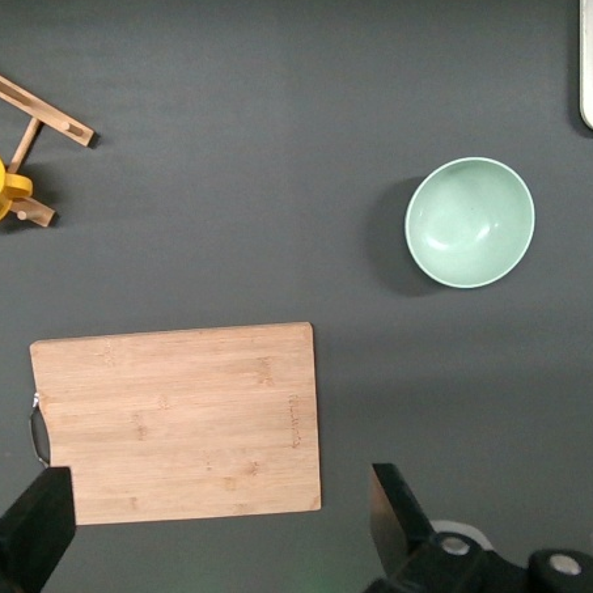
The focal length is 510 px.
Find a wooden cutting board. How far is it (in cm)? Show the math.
Position in the image: (177, 424)
Edges: (49, 433), (315, 416)
Size in the image = √((315 - 49)² + (433 - 416)²) = 267 px
Physical size ≈ 32.4 cm
Depth = focal length · physical size / size in the image = 510 · 32.4 / 267 = 61.9 cm
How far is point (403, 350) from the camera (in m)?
0.606
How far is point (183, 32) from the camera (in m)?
0.540
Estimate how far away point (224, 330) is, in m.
0.590
